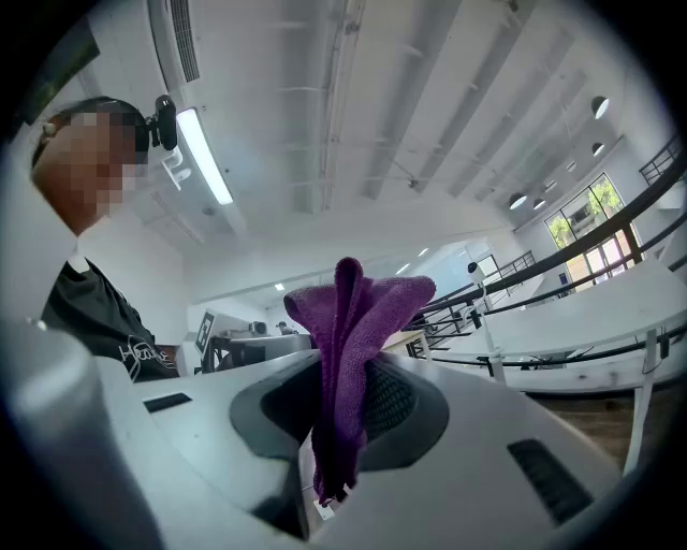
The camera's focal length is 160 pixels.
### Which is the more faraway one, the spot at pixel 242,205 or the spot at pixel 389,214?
The spot at pixel 389,214.

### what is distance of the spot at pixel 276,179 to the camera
~8.0 ft.

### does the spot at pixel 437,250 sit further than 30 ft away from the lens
No.

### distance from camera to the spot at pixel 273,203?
~9.4 ft.

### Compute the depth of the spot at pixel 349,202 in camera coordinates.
~12.0 ft.

